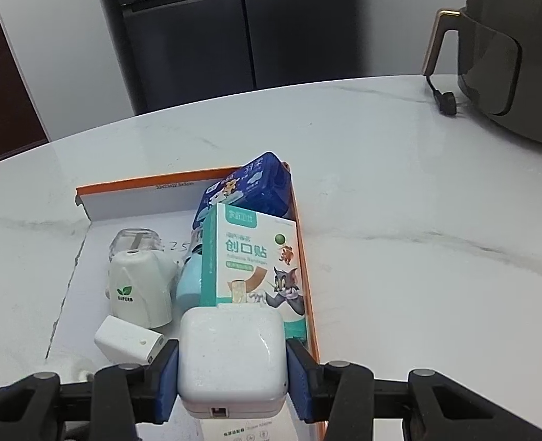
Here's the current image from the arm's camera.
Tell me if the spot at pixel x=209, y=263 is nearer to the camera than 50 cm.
Yes.
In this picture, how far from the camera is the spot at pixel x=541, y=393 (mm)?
233 mm.
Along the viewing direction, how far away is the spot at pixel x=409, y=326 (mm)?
295 mm.
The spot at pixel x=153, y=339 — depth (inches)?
10.0 in.
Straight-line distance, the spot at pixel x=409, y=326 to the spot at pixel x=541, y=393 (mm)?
132 mm.
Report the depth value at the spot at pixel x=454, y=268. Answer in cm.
33.3 cm.
